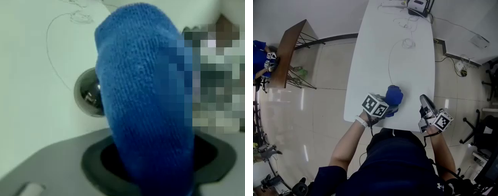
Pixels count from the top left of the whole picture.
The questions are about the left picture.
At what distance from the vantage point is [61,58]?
0.756ft

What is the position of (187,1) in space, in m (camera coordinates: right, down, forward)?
(0.795, -1.275, 0.756)

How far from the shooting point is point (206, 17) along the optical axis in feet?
5.362

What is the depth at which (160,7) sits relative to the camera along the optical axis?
774 mm

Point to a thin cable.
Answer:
(48,46)

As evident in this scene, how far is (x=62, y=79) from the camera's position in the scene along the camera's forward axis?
0.692 ft

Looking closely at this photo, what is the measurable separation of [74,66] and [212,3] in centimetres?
323.5

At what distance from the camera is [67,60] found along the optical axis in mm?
235

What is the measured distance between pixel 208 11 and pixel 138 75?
3.372 m

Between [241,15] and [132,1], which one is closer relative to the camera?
[132,1]

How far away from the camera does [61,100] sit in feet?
0.635

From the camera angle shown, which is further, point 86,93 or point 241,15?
point 241,15

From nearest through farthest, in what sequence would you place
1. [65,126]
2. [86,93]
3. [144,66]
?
[144,66]
[86,93]
[65,126]

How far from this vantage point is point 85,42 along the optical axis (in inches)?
11.28

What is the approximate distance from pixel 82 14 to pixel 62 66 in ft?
0.982

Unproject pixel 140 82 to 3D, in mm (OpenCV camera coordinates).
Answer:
(9, -8, 53)

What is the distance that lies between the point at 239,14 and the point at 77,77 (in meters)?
4.001

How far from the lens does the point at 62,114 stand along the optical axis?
18.3 cm
